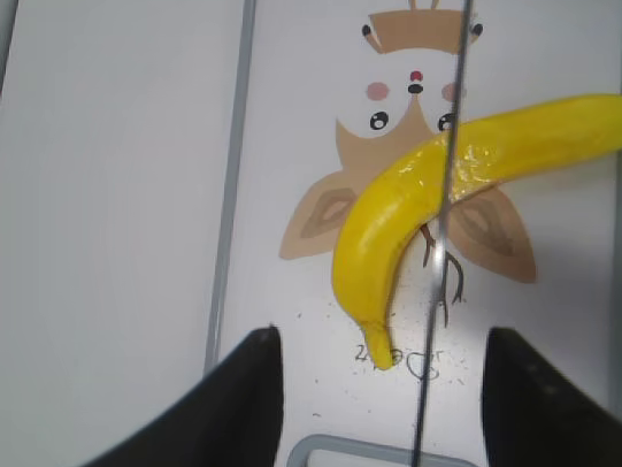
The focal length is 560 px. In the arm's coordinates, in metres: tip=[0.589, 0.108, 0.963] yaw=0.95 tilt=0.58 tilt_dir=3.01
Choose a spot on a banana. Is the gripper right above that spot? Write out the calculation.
Banana: at (507, 146)
Going straight down, the gripper lands at: (478, 334)
Gap right in the picture ~ 0.019 m
Gap up in the picture ~ 0.089 m
Picture right, in the arm's axes = (cos(yaw), sin(yaw)) = (cos(0.95), sin(0.95)) = (0.582, 0.813)
Picture up, in the arm's axes = (-sin(yaw), cos(yaw)) = (-0.813, 0.582)
Move = gap right * picture right + gap up * picture up = 0.019 * (0.582, 0.813) + 0.089 * (-0.813, 0.582) = (-0.061, 0.067) m
Target = tip + move = (0.589, 0.108) + (-0.061, 0.067) = (0.528, 0.175) m
Distance to move = sqrt((-0.061)**2 + 0.067**2) = 0.091 m
Lined up (within 0.02 m)? 0.091 >= 0.02, so no
